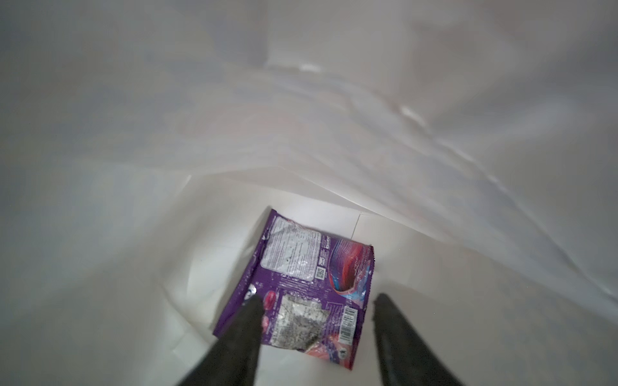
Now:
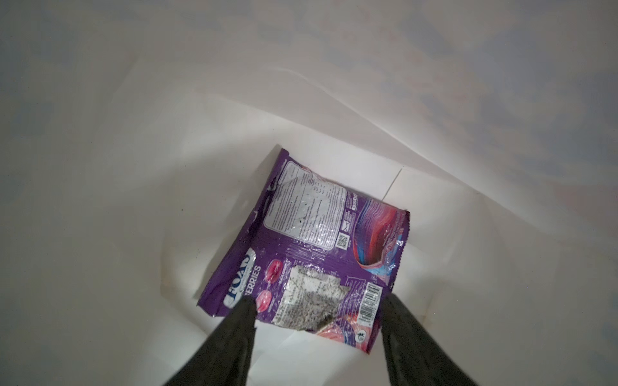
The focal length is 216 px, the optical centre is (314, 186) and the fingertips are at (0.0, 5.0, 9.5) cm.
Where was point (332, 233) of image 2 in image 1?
[311, 267]
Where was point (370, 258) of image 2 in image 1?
[344, 285]
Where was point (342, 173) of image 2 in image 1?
[317, 221]
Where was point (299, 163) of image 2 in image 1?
[285, 217]
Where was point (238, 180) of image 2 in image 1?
[240, 235]
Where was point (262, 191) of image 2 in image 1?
[259, 240]
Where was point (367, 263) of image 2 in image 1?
[342, 290]
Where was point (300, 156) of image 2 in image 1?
[285, 212]
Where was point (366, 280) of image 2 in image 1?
[343, 304]
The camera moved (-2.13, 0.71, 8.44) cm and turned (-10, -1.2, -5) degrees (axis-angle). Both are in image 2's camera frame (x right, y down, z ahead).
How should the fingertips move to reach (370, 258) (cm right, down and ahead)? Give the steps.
Same point in image 1: (344, 285)
Lens distortion: small
Without the rotation = (344, 285) rotated by (10, 1.2, 5) degrees = (340, 245)
Shift in x = 340 - 370 = -30 px
Pixels from centre = 340 - 314 = 26 px
Depth = (focal length * move right - pixels from centre * move ahead) / shift = (216 * (-2.13) - 26 * 8.44) / (-30) = (-460.08 - 219.44) / (-30) = -679.52 / (-30) = 22.7 cm
Right of the camera: about 5.9 cm
Down from the camera: about 7.0 cm
From the fingertips = (right, down, depth) - fingertips = (5.9, 7.0, 22.7) - (0.0, 5.0, 9.5) = (5.9, 2.0, 13.2) cm
Between the fingers? no
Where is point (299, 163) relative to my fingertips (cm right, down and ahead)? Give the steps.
Same point in image 1: (285, 217)
Lens distortion: small, but non-square pixels can throw off triangulation
Depth: about 23.0 cm
Right of the camera = (x - centre x) * depth / focal length = (299 - 314) * 23.0 / 216 = -1.6 cm
Down from the camera = (y - centre y) * depth / focal length = (163 - 186) * 23.0 / 216 = -2.4 cm
From the fingertips = (right, down, depth) - fingertips = (-1.6, -2.4, 23.0) - (0.0, 5.0, 9.5) = (-1.6, -7.4, 13.5) cm
Between the fingers? no
